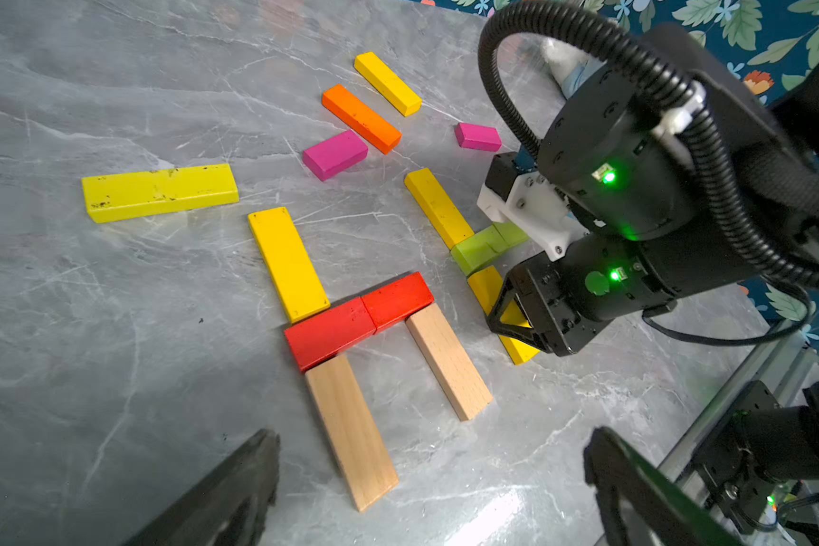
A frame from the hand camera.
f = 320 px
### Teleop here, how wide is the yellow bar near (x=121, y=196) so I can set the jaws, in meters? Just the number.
0.031

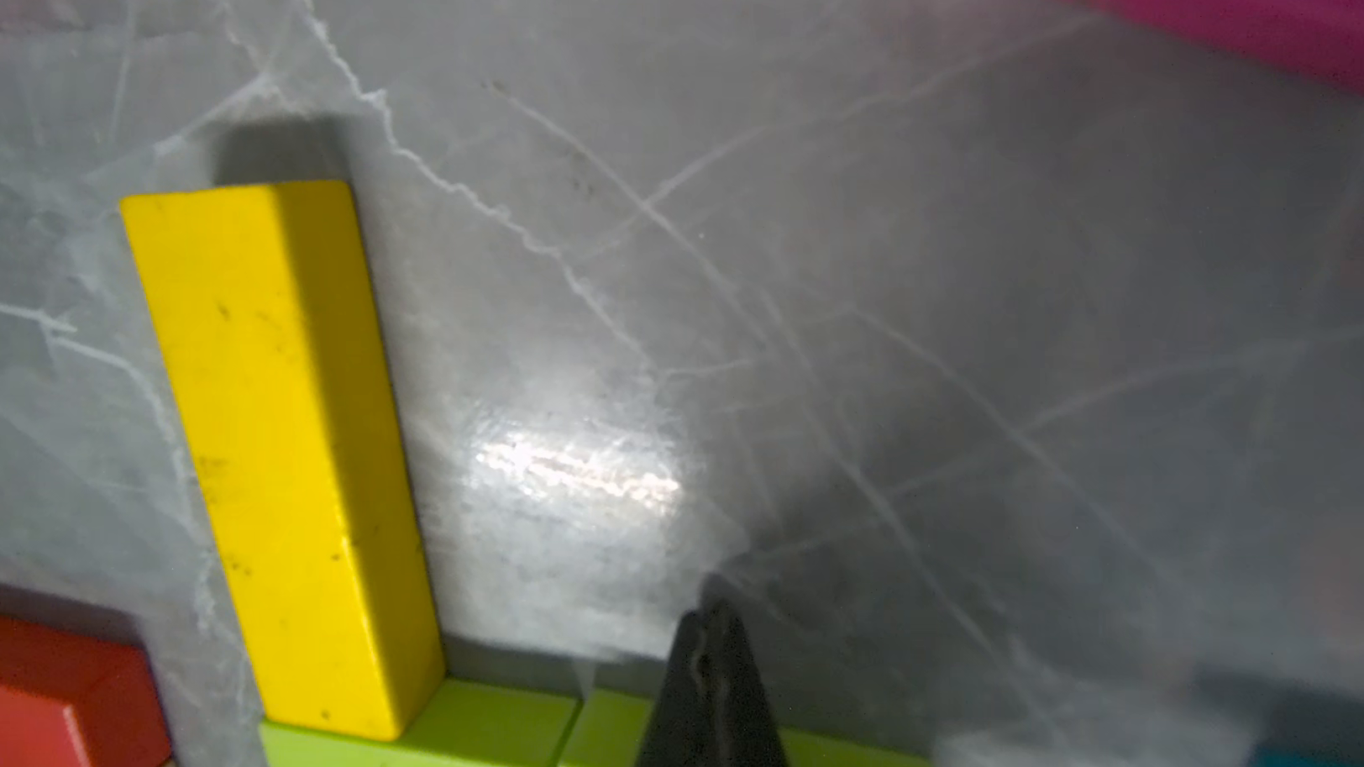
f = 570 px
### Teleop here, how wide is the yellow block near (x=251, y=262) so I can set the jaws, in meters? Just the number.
0.033

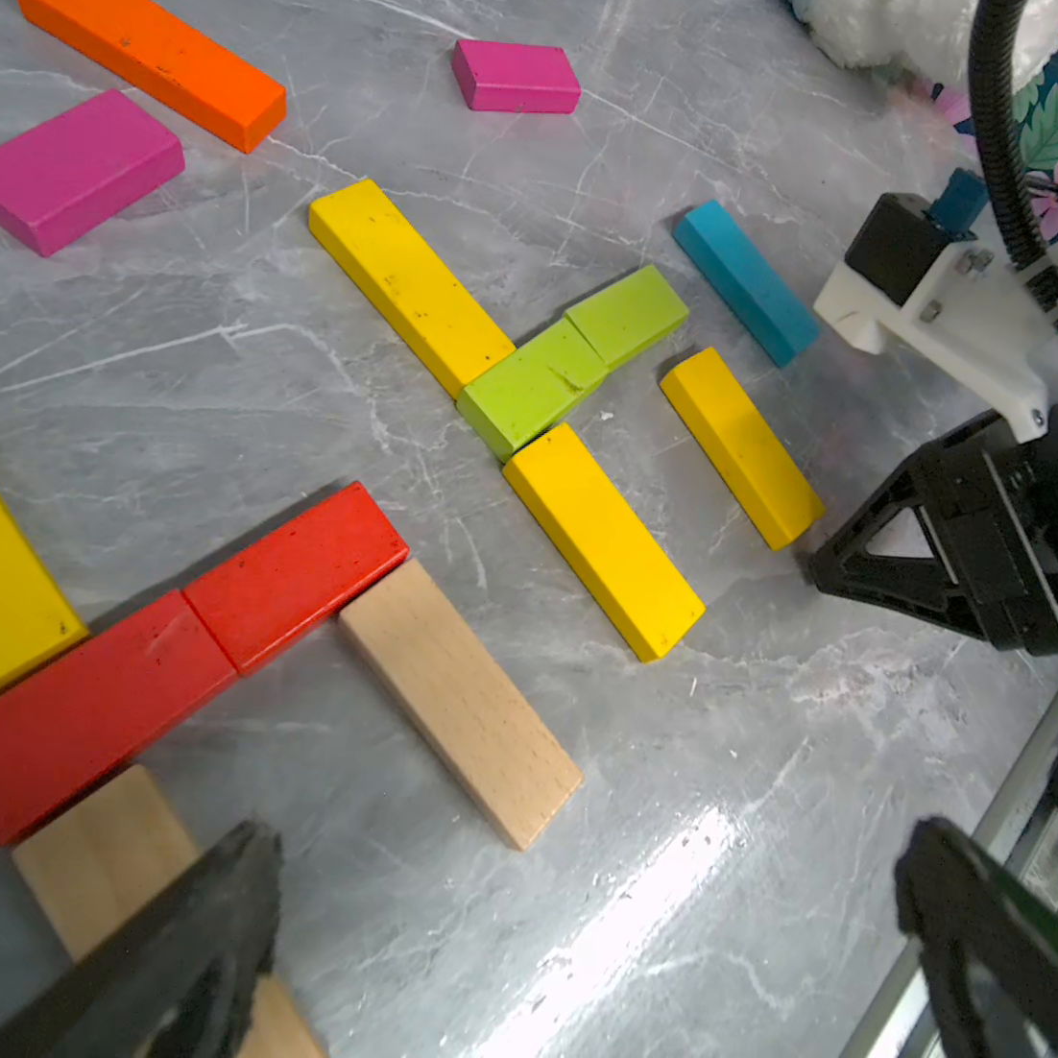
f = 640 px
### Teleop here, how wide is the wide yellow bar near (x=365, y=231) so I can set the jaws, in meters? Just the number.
0.032

